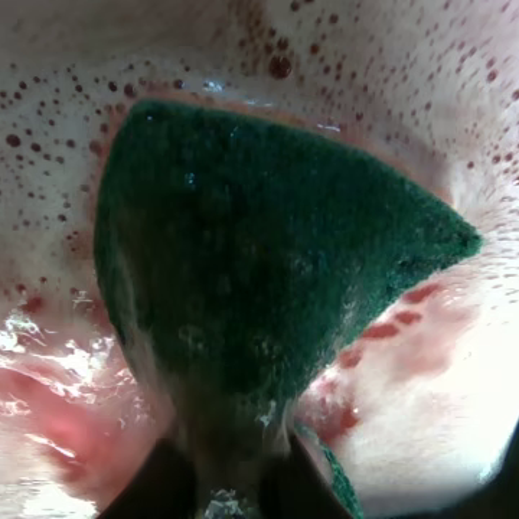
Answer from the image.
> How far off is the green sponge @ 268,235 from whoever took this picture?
roughly 7.2 centimetres
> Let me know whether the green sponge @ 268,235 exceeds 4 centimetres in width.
yes
